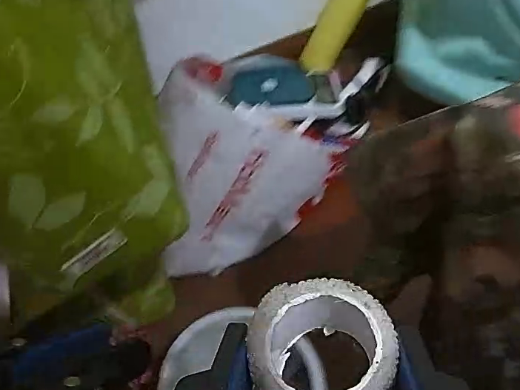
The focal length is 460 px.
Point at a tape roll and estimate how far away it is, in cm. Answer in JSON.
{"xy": [290, 310], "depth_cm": 11.3}
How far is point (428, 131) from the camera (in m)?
0.241
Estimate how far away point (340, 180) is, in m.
0.764
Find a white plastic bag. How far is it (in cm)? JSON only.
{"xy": [245, 166], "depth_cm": 59.5}
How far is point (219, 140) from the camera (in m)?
0.572
